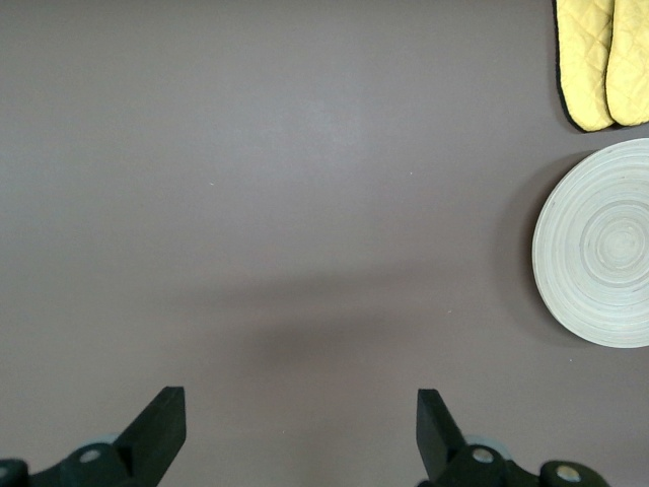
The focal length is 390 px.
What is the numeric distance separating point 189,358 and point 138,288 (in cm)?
12.6

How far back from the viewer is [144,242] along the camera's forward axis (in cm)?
55.4

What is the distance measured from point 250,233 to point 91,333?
0.278 m

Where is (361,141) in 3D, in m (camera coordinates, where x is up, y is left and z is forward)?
(0.148, -0.047, 0.546)

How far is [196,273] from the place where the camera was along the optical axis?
562mm

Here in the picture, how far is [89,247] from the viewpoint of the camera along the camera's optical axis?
21.78 inches

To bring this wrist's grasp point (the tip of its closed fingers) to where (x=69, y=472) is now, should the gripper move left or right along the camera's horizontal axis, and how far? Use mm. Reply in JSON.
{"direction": "left", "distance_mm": 54}

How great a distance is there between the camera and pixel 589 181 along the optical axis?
1.758ft

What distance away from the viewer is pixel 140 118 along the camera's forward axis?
53.2 centimetres

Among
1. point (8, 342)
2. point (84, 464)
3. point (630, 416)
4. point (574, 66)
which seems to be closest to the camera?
point (84, 464)

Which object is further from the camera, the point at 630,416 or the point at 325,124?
the point at 630,416

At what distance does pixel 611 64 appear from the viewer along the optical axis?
0.511 meters

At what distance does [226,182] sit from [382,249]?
0.787ft

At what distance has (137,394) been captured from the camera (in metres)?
0.586

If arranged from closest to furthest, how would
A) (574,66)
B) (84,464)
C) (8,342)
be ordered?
(84,464) → (574,66) → (8,342)

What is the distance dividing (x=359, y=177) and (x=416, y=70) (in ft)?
0.537

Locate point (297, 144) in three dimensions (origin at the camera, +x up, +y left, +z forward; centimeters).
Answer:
(14.3, 4.1, 54.3)

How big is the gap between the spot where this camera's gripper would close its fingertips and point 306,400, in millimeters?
465

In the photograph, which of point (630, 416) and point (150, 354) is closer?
point (150, 354)

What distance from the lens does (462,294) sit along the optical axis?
0.583 meters

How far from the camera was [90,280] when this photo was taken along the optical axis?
0.560 metres

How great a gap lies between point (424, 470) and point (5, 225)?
721 mm

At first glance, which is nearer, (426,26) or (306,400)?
(426,26)

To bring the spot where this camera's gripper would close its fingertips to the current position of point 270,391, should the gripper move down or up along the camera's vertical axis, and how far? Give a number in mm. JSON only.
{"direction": "down", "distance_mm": 154}

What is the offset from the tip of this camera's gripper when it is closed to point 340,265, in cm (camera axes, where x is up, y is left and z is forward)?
(3.7, -2.8, 40.4)

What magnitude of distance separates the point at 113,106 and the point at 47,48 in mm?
108

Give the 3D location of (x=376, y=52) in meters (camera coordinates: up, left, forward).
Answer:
(0.266, -0.067, 0.531)
